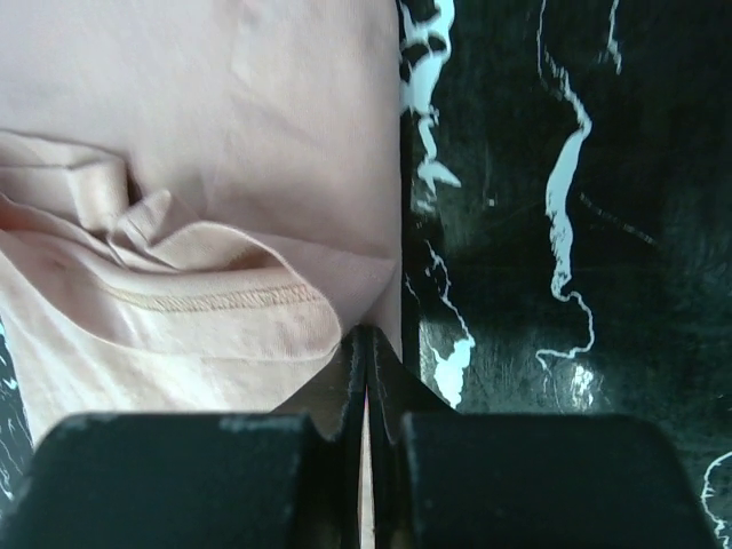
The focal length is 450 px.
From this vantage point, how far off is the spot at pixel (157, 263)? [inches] 6.6 in
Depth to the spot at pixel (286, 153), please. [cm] 14.5 cm
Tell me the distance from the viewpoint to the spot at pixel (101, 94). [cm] 16.8 cm
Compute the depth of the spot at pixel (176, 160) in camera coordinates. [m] 0.161 m
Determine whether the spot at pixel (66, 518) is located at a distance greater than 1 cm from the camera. Yep
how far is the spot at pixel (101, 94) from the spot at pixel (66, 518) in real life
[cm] 18.3 cm
